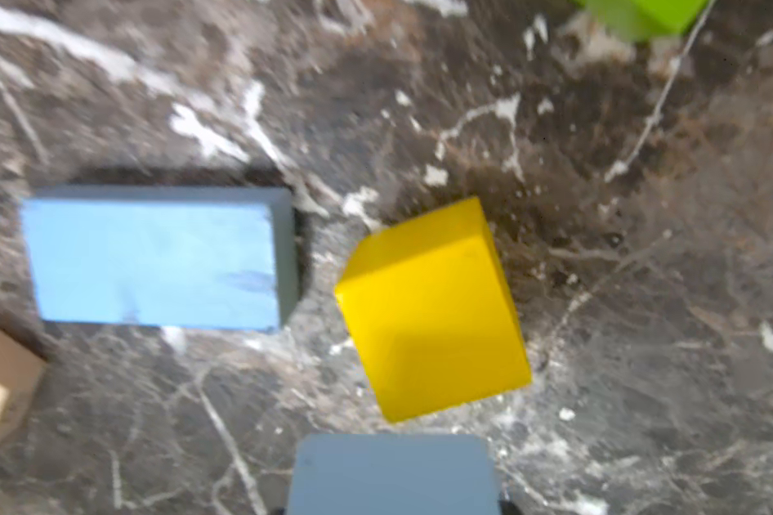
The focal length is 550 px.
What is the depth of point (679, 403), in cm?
13.3
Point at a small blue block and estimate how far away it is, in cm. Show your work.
Pixel: (153, 257)
Edge pixels: (159, 325), (161, 187)
Size in the image = √((161 − 159)² + (325 − 187)²) = 138 px
Physical size ≈ 3.0 cm
Distance = focal length × physical size ÷ size in the image = 550 × 3.0 ÷ 138 = 12.0 cm
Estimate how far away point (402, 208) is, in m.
0.13
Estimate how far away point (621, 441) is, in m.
0.14
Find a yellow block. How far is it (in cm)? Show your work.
Pixel: (420, 291)
Edge pixels: (354, 340), (507, 288)
Size in the image = √((507 − 354)² + (340 − 288)²) = 162 px
Physical size ≈ 3.0 cm
Distance = focal length × physical size ÷ size in the image = 550 × 3.0 ÷ 162 = 10.2 cm
